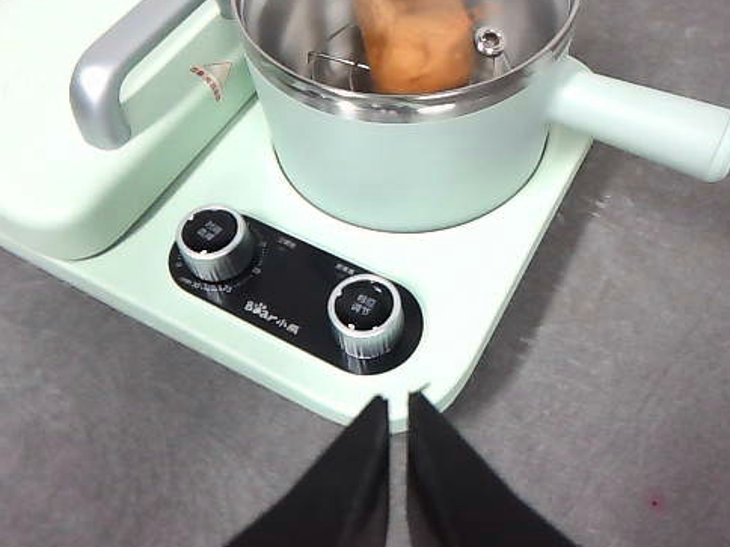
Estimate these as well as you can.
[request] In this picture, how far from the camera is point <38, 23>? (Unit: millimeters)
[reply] 396 millimeters.
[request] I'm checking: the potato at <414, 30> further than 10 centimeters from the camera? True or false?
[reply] True.
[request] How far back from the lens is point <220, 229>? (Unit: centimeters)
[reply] 32.6 centimeters.
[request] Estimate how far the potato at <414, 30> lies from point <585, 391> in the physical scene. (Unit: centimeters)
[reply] 20.0 centimeters.
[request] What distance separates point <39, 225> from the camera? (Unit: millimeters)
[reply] 328 millimeters.
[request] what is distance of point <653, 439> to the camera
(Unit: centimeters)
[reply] 33.4 centimeters.
